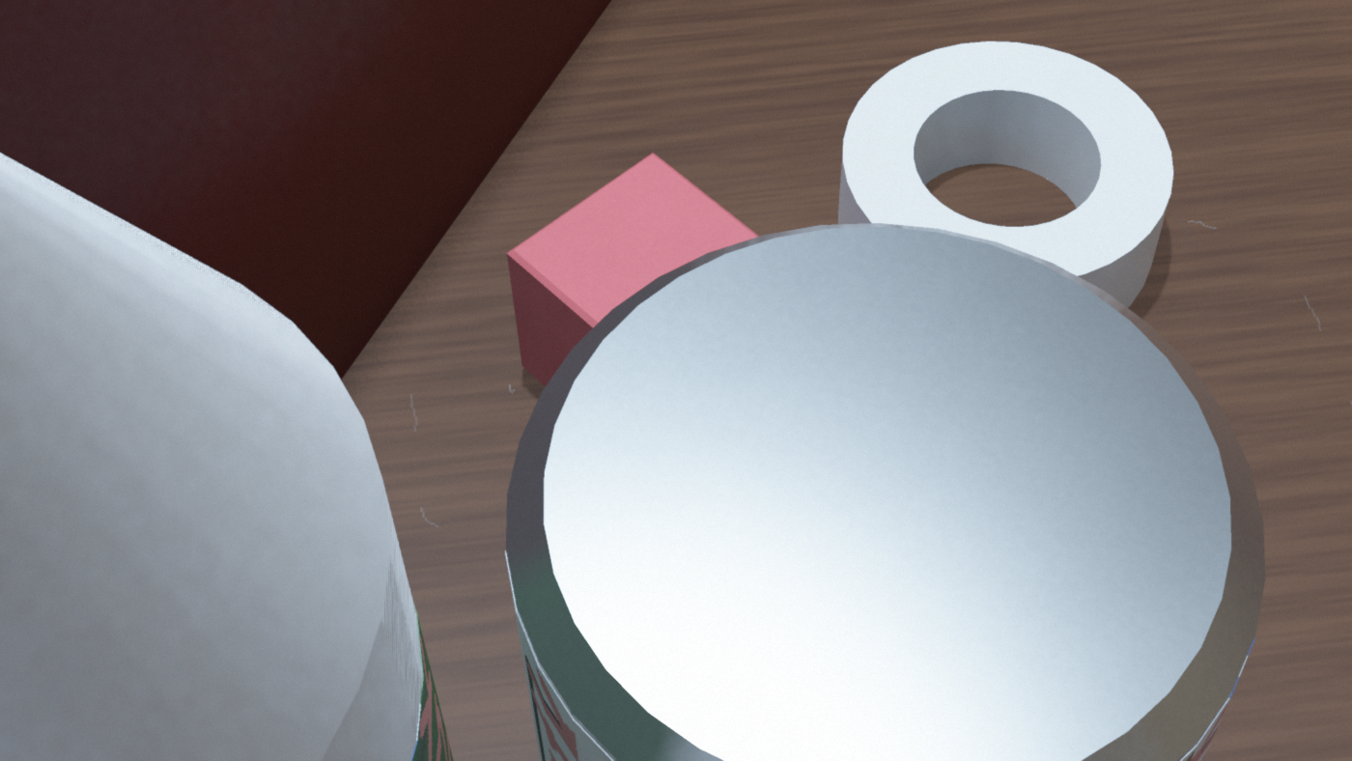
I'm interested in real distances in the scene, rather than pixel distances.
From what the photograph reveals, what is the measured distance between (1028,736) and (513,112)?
21.6 cm

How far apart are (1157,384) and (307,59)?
0.477 ft

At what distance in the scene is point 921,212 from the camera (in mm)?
333

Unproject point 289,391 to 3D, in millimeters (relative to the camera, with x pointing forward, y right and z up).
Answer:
(145, -28, -1)

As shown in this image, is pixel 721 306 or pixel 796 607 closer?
pixel 796 607

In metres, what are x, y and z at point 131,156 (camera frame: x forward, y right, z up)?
(0.257, -0.071, 0.029)

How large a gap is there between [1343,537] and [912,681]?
0.528 feet

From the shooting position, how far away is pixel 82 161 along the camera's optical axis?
24.7cm

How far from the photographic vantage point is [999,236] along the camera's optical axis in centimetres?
32.9

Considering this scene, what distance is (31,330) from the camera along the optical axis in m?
0.120

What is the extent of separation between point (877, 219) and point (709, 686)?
16.5 centimetres

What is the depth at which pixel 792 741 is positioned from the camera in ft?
0.576

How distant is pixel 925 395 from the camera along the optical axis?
0.198 meters

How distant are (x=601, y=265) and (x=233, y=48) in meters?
0.069

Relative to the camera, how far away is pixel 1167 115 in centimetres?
37.1

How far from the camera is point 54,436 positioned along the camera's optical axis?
0.395 feet

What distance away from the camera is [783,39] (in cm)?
38.5

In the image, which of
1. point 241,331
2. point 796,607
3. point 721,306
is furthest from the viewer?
point 721,306

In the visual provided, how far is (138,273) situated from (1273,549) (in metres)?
0.225

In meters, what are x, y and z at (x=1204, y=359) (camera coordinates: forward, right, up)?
(0.337, 0.090, 0.004)

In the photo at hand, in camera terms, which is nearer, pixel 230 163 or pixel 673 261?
pixel 230 163

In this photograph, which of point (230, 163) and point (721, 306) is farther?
point (230, 163)

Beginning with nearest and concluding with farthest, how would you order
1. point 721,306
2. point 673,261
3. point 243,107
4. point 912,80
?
1. point 721,306
2. point 243,107
3. point 673,261
4. point 912,80
